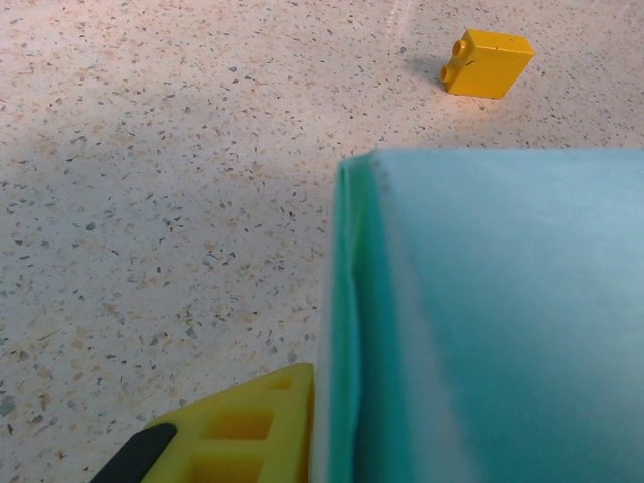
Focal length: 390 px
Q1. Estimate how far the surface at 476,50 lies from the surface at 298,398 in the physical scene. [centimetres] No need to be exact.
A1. ~21 cm

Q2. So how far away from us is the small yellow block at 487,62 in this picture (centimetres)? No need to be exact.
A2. ~21 cm

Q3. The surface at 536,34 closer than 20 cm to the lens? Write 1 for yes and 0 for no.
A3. 0

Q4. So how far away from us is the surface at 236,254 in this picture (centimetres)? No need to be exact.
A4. ~15 cm

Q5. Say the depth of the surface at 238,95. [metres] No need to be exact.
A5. ~0.20 m

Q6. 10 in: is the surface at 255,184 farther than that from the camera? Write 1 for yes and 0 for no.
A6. 0

